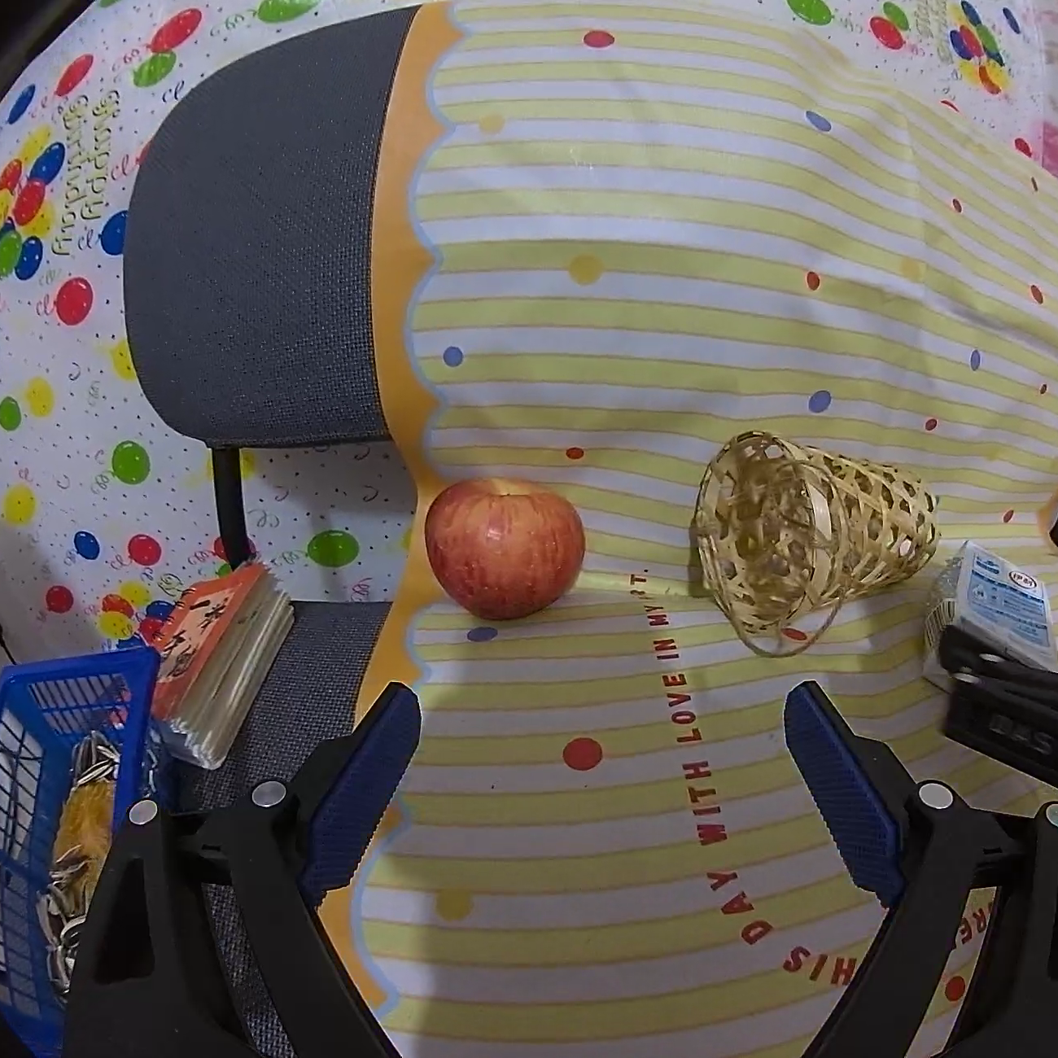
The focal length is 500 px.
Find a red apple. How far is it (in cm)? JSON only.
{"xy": [506, 545], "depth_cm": 22.3}
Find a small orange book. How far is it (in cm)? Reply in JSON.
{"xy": [221, 637], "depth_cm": 17.4}
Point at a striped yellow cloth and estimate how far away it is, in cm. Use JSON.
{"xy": [656, 229], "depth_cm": 18.8}
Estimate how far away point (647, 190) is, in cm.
17.9
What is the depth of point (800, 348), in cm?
22.1
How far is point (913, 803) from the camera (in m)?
0.07
